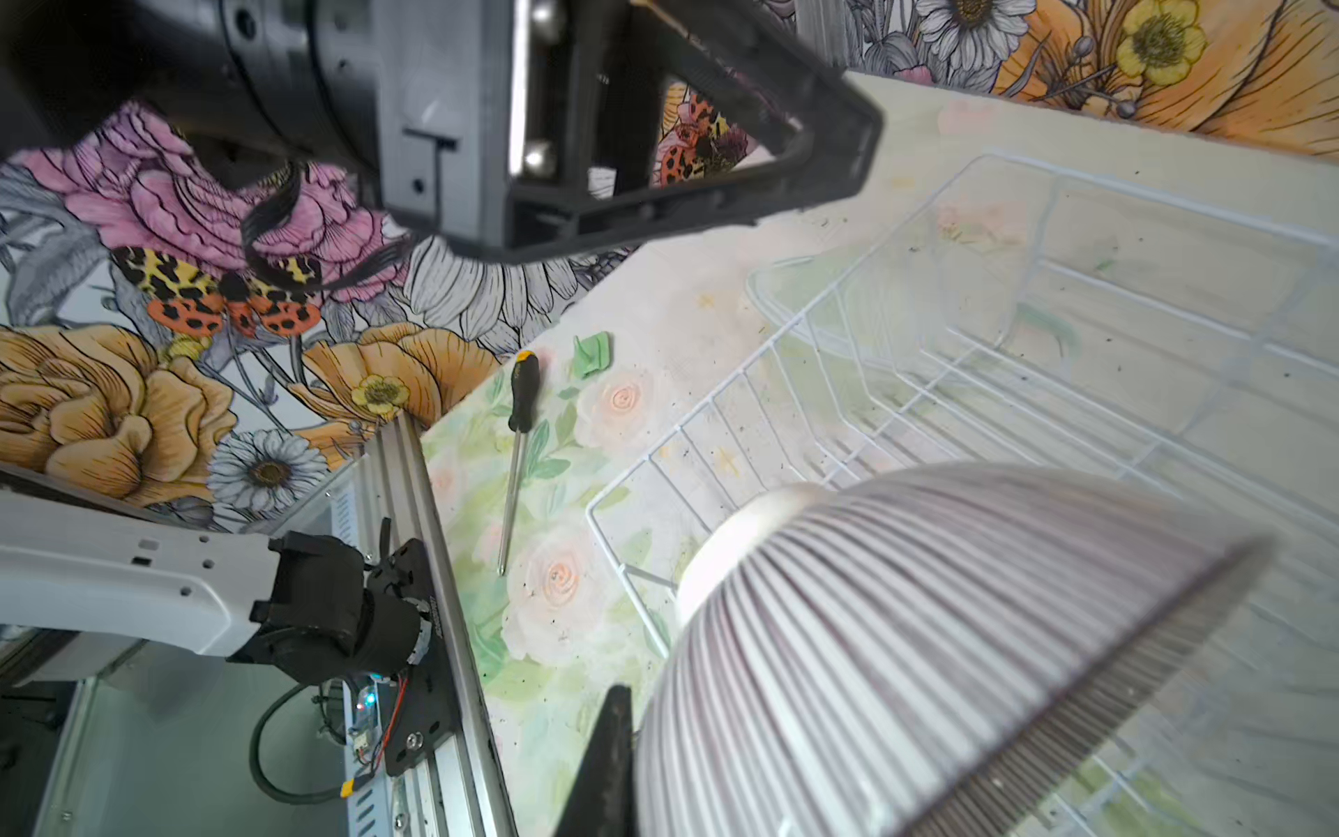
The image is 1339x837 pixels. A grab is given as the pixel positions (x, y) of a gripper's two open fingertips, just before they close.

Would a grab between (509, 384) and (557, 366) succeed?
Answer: Yes

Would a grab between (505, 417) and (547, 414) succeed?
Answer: Yes

